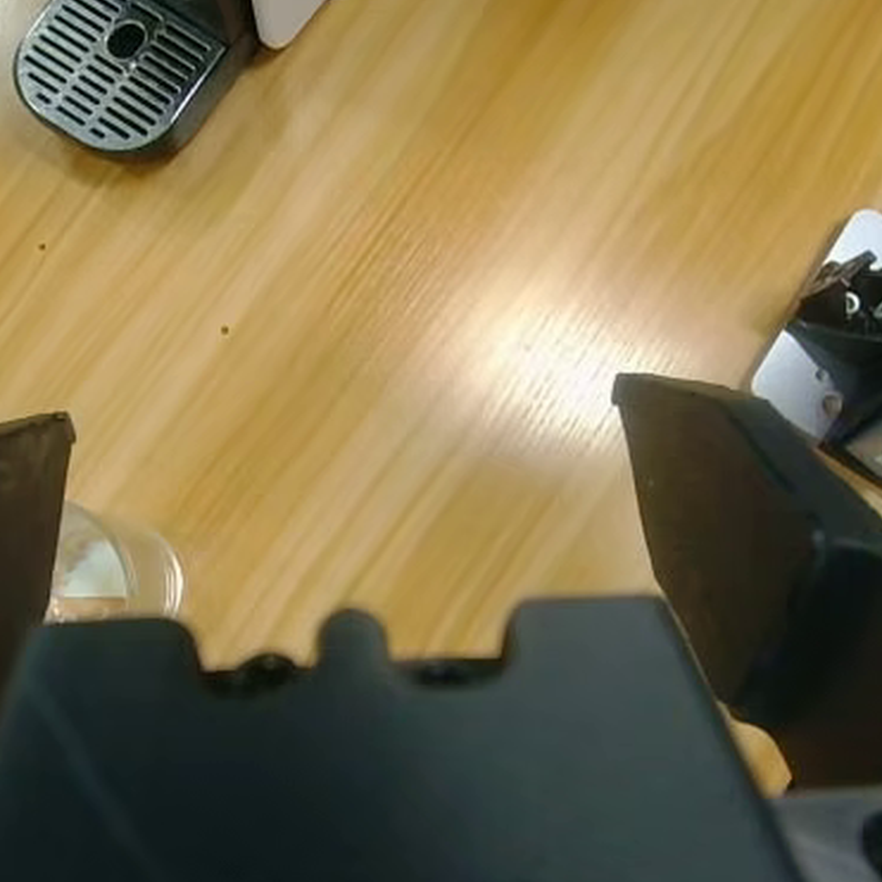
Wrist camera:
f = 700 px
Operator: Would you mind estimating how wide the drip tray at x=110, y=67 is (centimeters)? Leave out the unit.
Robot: 8.6
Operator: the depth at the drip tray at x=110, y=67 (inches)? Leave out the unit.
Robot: 12.6
